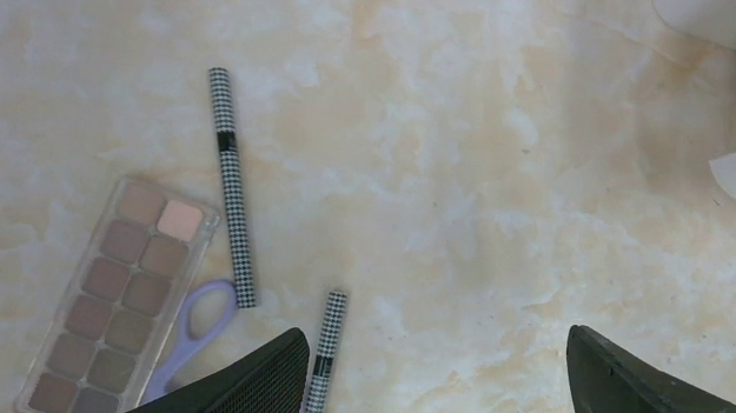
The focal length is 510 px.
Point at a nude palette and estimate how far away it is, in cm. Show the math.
Position in the image: (128, 287)
Edge pixels: (67, 288), (168, 334)
Apparent span = √((168 - 67)² + (334 - 288)²) = 111 px
Real span ≈ 5.6 cm
Distance = focal length · real span / apparent span = 510 · 5.6 / 111 = 25.7 cm
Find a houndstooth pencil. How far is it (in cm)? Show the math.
Position in the image: (243, 266)
Edge pixels: (217, 67), (247, 307)
Apparent span = √((247 - 217)² + (307 - 67)²) = 242 px
Real span ≈ 13.0 cm
Distance = focal length · real span / apparent span = 510 · 13.0 / 242 = 27.4 cm
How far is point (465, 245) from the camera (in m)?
0.295
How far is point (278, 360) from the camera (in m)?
0.120
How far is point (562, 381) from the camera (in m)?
0.301
